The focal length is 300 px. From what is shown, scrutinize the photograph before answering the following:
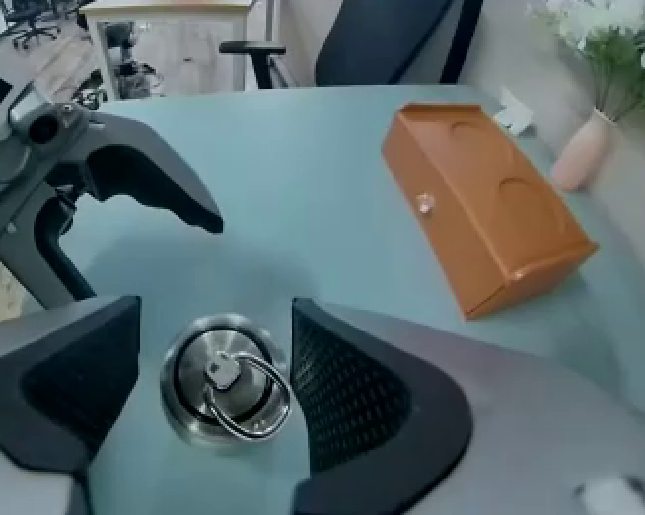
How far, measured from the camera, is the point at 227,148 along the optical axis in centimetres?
37.3

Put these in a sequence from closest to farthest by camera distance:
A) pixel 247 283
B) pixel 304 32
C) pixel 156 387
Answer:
pixel 156 387, pixel 247 283, pixel 304 32

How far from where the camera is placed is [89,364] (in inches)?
2.52

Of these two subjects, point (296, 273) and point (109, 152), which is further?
point (296, 273)

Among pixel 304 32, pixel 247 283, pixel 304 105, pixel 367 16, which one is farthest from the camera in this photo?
pixel 304 32

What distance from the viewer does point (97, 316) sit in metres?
0.069

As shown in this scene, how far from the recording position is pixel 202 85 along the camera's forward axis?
1794 millimetres

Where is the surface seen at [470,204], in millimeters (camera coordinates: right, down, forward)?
(149, -45, 303)

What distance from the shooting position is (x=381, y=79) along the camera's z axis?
0.629 meters

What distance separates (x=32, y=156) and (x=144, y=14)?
4.040 feet

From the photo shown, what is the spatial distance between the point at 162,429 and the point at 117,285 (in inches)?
5.32

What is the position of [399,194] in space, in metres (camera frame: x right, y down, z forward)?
(0.101, -0.077, 0.394)

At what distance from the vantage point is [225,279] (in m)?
0.284

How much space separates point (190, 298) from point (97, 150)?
0.167 m

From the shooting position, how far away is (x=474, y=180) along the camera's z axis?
1.058 ft

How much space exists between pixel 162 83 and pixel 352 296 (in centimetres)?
226.7

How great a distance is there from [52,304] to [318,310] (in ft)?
0.449

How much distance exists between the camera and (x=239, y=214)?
12.79 inches

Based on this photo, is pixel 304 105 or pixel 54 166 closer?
pixel 54 166

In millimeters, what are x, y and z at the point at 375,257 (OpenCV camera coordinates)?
(57, 1, 338)

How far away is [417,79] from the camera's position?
2.311 feet

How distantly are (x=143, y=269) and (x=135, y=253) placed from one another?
0.021 meters
